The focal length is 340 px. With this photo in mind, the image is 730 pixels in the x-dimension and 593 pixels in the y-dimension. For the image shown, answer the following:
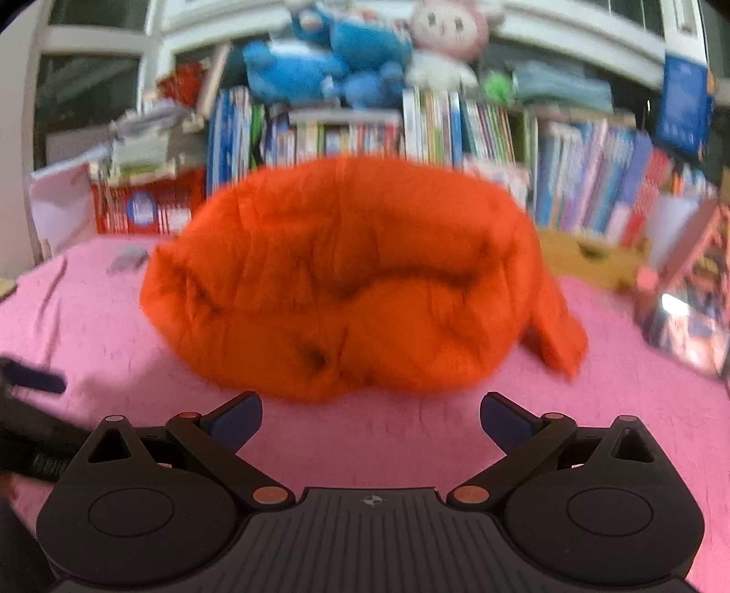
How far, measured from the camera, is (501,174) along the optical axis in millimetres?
491

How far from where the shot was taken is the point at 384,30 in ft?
1.394

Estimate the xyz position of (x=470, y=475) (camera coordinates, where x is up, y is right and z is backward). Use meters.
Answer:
(-0.107, 0.066, -0.205)

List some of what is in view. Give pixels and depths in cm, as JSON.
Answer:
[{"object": "jacket", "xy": [346, 283], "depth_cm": 29.5}]

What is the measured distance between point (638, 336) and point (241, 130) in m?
0.739

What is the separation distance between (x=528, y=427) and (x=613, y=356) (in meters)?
0.354

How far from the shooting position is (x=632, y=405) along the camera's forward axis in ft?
0.868

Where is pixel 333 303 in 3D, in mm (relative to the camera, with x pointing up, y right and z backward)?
(11, -37, -320)

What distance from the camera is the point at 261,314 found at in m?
0.312

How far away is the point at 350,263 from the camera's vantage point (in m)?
0.278

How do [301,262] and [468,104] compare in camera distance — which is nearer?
[301,262]

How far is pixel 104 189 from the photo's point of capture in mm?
560

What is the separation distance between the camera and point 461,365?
238 mm

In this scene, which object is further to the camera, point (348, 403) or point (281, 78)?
point (281, 78)

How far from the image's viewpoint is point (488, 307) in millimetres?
220

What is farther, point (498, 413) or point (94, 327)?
point (94, 327)

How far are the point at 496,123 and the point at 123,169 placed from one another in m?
0.727

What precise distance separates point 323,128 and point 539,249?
1.558ft
